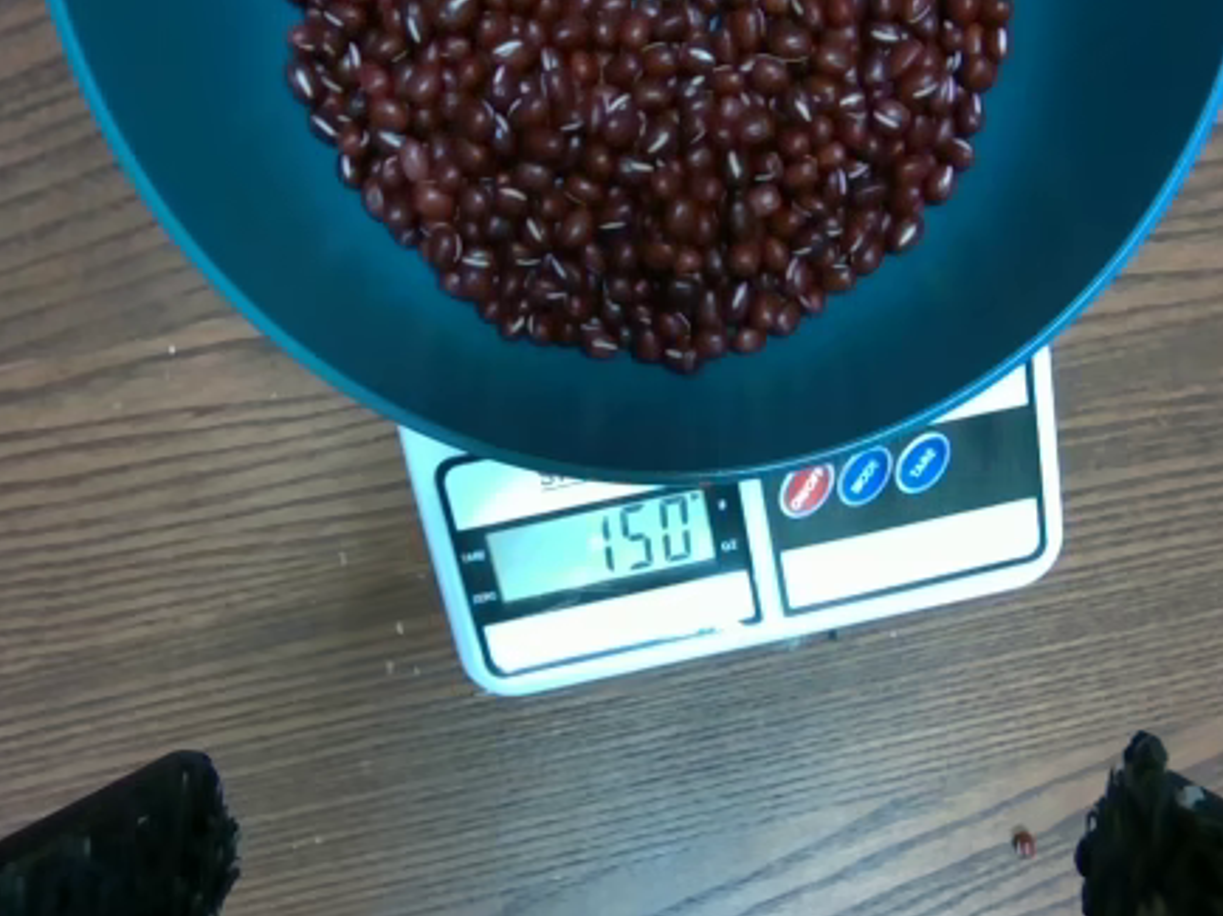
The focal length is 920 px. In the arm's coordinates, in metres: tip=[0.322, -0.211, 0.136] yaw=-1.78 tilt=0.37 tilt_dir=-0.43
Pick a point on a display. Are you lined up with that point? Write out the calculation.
Display: pixel (649, 536)
Going straight down, the gripper lands at: (632, 571)
Gap right in the image ~ 0.004 m
Gap up in the image ~ 0.009 m
Image right, in the arm's axes = (cos(yaw), sin(yaw)) = (cos(-1.78), sin(-1.78)) = (-0.208, -0.978)
Image up, in the arm's axes = (-sin(yaw), cos(yaw)) = (0.978, -0.208)
Move = gap right * image right + gap up * image up = 0.004 * (-0.208, -0.978) + 0.009 * (0.978, -0.208) = (0.008, -0.006) m
New position = tip + move = (0.322, -0.211) + (0.008, -0.006) = (0.330, -0.217) m
Distance to move = sqrt(0.008**2 + (-0.006)**2) = 0.010 m
Lined up (within 0.02 m)? 0.010 < 0.02, so yes
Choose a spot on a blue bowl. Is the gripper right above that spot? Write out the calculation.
Blue bowl: pixel (1117, 71)
Going straight down, the gripper lands at: (632, 571)
Gap right in the image ~ 0.078 m
Gap up in the image ~ 0.096 m
Image right, in the arm's axes = (cos(yaw), sin(yaw)) = (cos(-1.78), sin(-1.78)) = (-0.208, -0.978)
Image up, in the arm's axes = (-sin(yaw), cos(yaw)) = (0.978, -0.208)
Move = gap right * image right + gap up * image up = 0.078 * (-0.208, -0.978) + 0.096 * (0.978, -0.208) = (0.078, -0.096) m
New position = tip + move = (0.322, -0.211) + (0.078, -0.096) = (0.400, -0.307) m
Distance to move = sqrt(0.078**2 + (-0.096)**2) = 0.124 m
Lined up (within 0.02 m)? 0.124 >= 0.02, so no
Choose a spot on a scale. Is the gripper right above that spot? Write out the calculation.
Scale: pixel (610, 579)
Going straight down, the gripper lands at: (632, 571)
Gap right in the image ~ -0.005 m
Gap up in the image ~ -0.002 m
Image right, in the arm's axes = (cos(yaw), sin(yaw)) = (cos(-1.78), sin(-1.78)) = (-0.208, -0.978)
Image up, in the arm's axes = (-sin(yaw), cos(yaw)) = (0.978, -0.208)
Move = gap right * image right + gap up * image up = -0.005 * (-0.208, -0.978) + (-0.002) * (0.978, -0.208) = (-0.001, 0.005) m
New position = tip + move = (0.322, -0.211) + (-0.001, 0.005) = (0.321, -0.206) m
Distance to move = sqrt((-0.001)**2 + 0.005**2) = 0.005 m
Lined up (within 0.02 m)? 0.005 < 0.02, so yes
